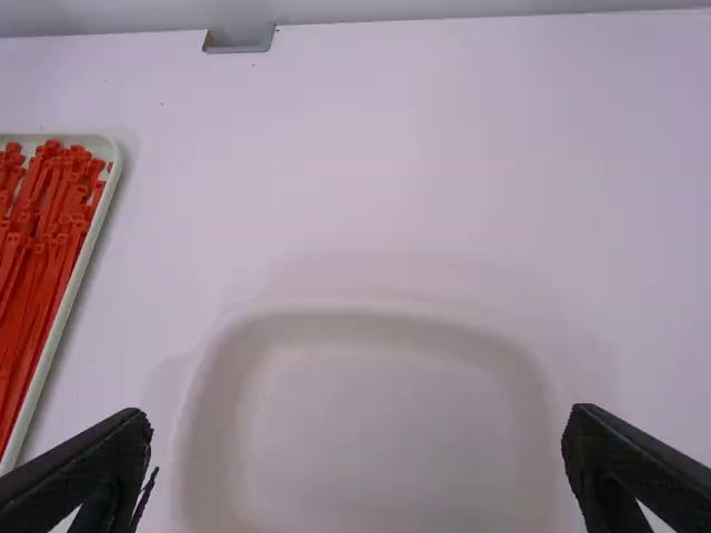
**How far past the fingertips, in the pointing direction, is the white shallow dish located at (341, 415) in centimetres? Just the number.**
11.6

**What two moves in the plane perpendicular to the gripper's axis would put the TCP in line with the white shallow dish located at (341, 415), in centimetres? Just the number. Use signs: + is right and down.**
[-1.0, 10.9]

